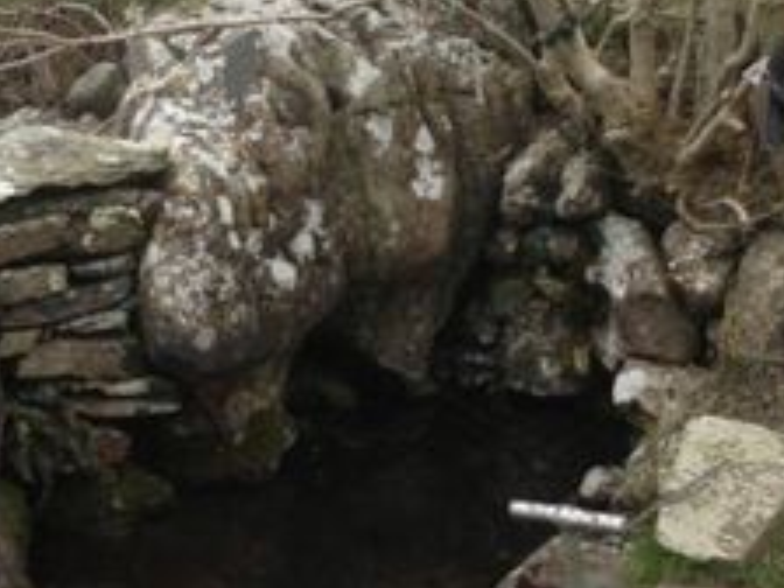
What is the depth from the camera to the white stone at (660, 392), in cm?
720.3
